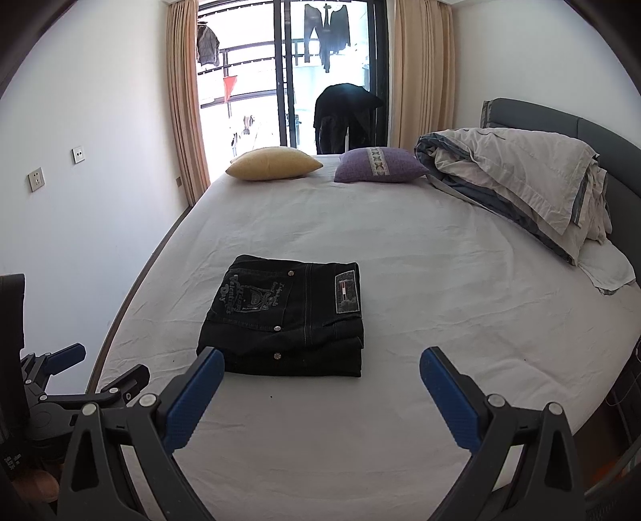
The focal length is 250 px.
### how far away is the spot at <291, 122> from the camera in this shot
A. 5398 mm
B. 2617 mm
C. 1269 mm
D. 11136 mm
B

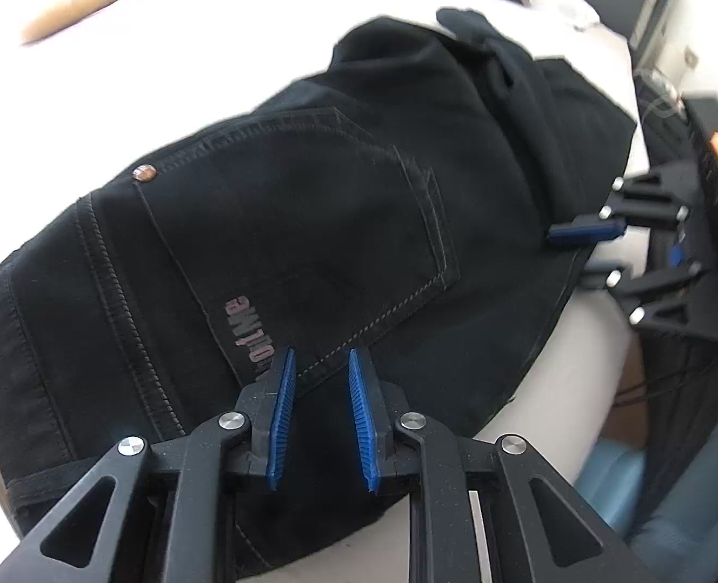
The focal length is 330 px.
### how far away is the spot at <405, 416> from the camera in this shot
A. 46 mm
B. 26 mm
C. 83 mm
C

